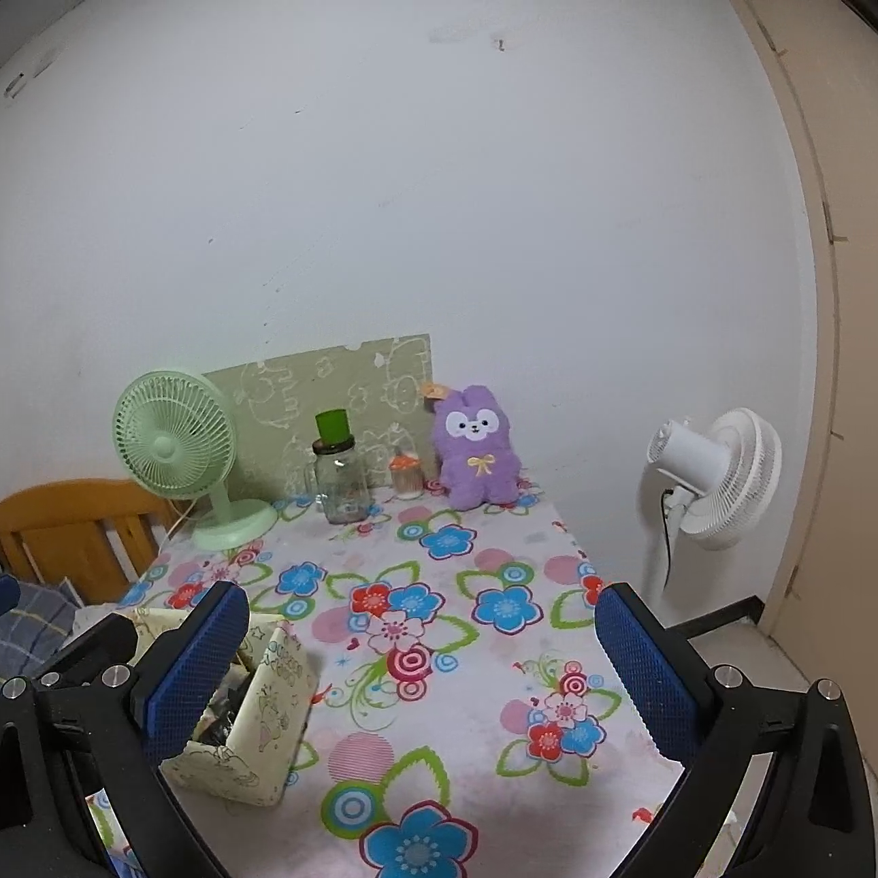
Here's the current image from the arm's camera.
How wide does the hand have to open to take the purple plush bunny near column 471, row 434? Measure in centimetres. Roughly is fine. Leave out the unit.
12
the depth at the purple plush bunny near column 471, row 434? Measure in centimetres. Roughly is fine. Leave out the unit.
69
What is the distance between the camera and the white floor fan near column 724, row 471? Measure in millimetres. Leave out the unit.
630
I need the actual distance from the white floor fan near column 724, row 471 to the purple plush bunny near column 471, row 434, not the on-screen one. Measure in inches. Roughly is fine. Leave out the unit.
19
